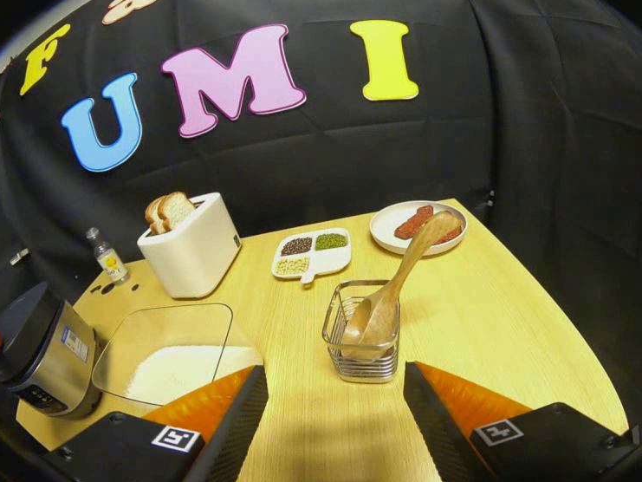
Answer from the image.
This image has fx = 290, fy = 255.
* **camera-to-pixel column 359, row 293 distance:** 0.34 m.
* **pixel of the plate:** column 385, row 229
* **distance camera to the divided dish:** 0.56 m.
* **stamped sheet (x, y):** No stamped sheet in this image.
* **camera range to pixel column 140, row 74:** 0.51 m.
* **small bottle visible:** Yes.
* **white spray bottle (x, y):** No white spray bottle in view.
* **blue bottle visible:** No.
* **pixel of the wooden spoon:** column 402, row 275
